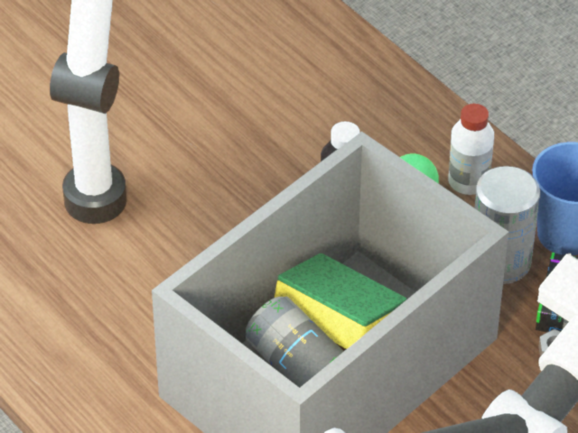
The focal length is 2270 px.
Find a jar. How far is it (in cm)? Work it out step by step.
Location: (290, 340)
Endpoints: (258, 309), (320, 370)
Size in the image = √((320 − 258)² + (370 − 309)²) = 87 px
Real size ≈ 8.8 cm
Depth = focal length × real size ÷ size in the image = 2270 × 8.8 ÷ 87 = 229.6 cm
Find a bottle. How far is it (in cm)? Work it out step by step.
Location: (470, 149)
Endpoints: (451, 147), (492, 151)
Size in the image = √((492 − 451)² + (151 − 147)²) = 41 px
Real size ≈ 4.5 cm
Depth = focal length × real size ÷ size in the image = 2270 × 4.5 ÷ 41 = 249.1 cm
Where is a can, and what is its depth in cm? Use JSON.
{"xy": [512, 213], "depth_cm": 234.5}
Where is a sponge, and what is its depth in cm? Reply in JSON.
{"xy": [337, 298], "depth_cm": 228.0}
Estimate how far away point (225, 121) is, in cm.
259.7
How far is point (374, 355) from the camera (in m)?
2.18
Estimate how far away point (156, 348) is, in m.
2.27
